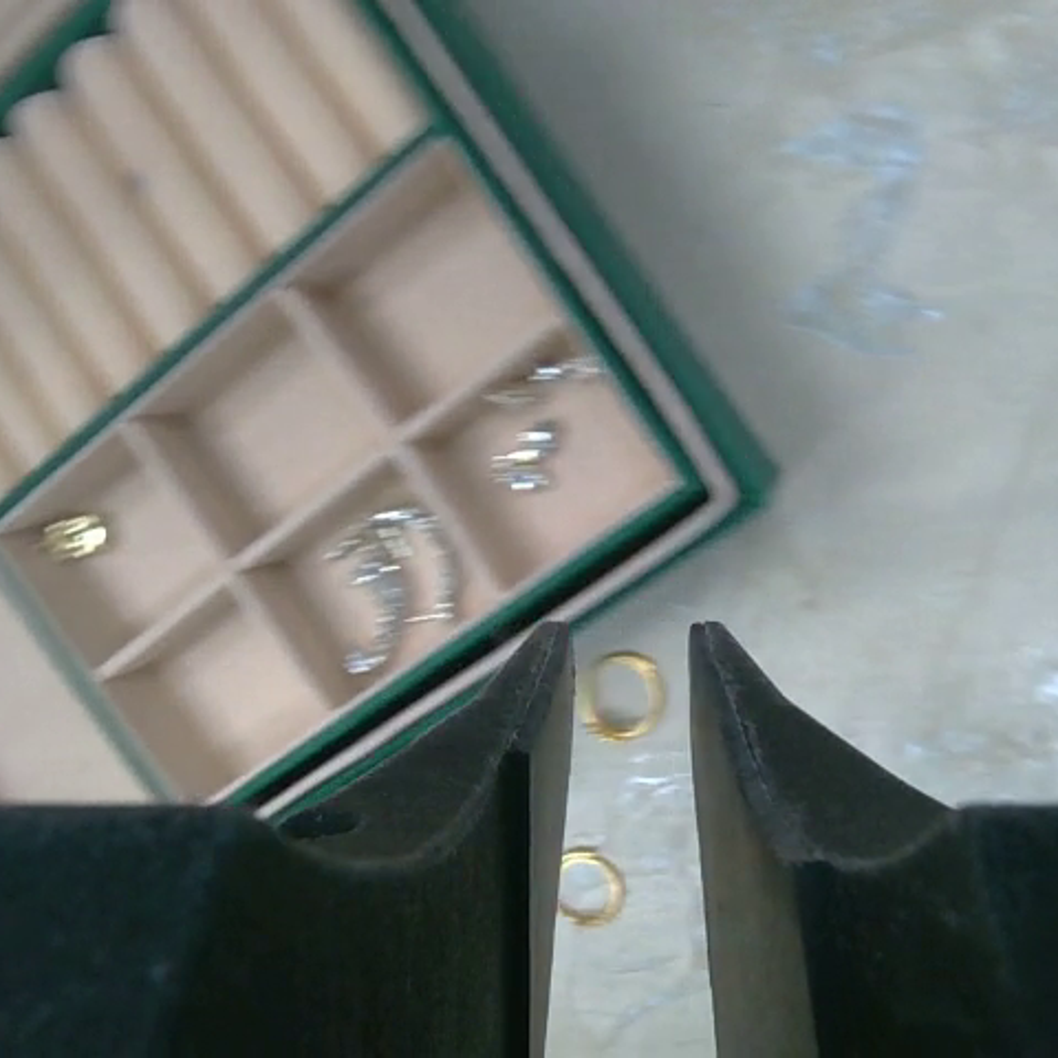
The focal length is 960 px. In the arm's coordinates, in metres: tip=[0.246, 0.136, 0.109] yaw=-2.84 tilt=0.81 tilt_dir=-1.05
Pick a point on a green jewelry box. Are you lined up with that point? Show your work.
Green jewelry box: at (234, 309)
Spot straight below the gripper: (717, 563)
Gap right in the picture ≈ -0.093 m
Gap up in the picture ≈ 0.058 m
Picture right, in the arm's axes = (cos(yaw), sin(yaw)) = (cos(-2.84), sin(-2.84)) = (-0.955, -0.297)
Picture up, in the arm's axes = (-sin(yaw), cos(yaw)) = (0.297, -0.955)
Move = gap right × picture right + gap up × picture up = -0.093 × (-0.955, -0.297) + 0.058 × (0.297, -0.955) = (0.106, -0.028) m
Target = tip + move = (0.246, 0.136) + (0.106, -0.028) = (0.352, 0.108) m
Distance to move = √(0.106² + (-0.028)²) = 0.110 m
Lined up (within 0.02 m)? 0.110 ≥ 0.02, so no
